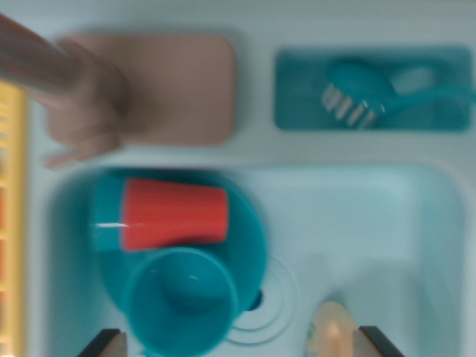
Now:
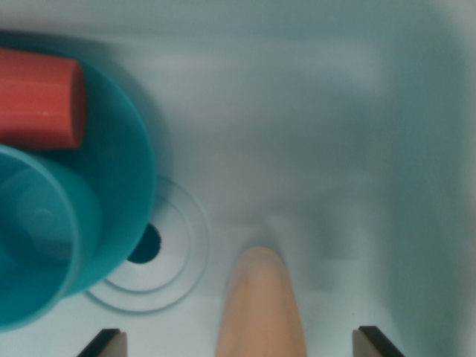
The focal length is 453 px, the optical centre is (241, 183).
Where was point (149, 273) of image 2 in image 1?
[256, 317]
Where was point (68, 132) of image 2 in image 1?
[223, 235]
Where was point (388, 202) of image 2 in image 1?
[416, 273]
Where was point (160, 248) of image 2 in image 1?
[262, 300]
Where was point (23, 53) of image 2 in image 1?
[196, 187]
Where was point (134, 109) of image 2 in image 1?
[254, 215]
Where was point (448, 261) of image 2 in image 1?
[455, 318]
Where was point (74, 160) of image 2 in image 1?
[215, 246]
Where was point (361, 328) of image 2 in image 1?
on the gripper
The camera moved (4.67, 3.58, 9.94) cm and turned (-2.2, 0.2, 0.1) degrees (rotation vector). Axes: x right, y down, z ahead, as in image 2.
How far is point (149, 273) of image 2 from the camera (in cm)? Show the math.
In image 1: (256, 317)
Lens distortion: small
Corrected for the turn = (256, 317) rotated by (2.2, -0.2, -0.1) degrees = (254, 298)
Shift in x = 254 - 149 = 105 px
Pixels from centre = 254 - 241 = 13 px
Depth = (focal length × move right - pixels from centre × move ahead) / shift = (453 × 4.67 - 13 × 9.94) / 105 = (2115.51 - 129.22) / 105 = 1986.29 / 105 = 18.9 cm
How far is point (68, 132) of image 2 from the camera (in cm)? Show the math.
In image 1: (223, 235)
Lens distortion: small
Corrected for the turn = (223, 235) rotated by (2.2, -0.2, -0.1) degrees = (222, 217)
Shift in x = 222 - 68 = 154 px
Pixels from centre = 222 - 241 = -19 px
Depth = (focal length × move right - pixels from centre × move ahead) / shift = (453 × 4.67 - (-19) × 9.94) / 154 = (2115.51 - (-188.86)) / 154 = 2304.37 / 154 = 15.0 cm
